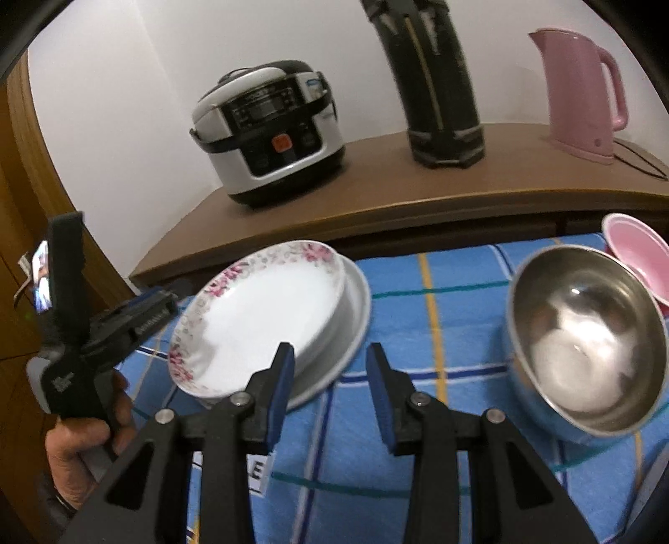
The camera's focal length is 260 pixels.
Depth reading at the wider grey plate at (x=356, y=318)? Roughly is fine. Write numbers in words.
Twenty-one centimetres.
What is the depth value of point (x=164, y=345)? Roughly is fine. Write numbers in words.
Twenty-seven centimetres.
Note to self: check how much farther point (x=127, y=142) is from the camera than point (x=274, y=369). Roughly is fine. Write numbers in words.
Twenty-eight centimetres.
